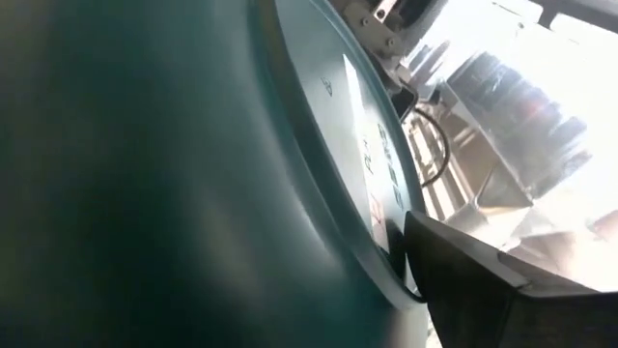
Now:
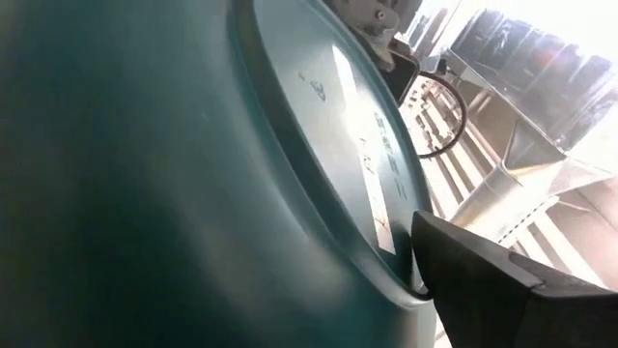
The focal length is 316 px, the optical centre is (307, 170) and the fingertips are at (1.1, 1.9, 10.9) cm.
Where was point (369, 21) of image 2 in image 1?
[380, 47]
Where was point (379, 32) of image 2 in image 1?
[388, 57]
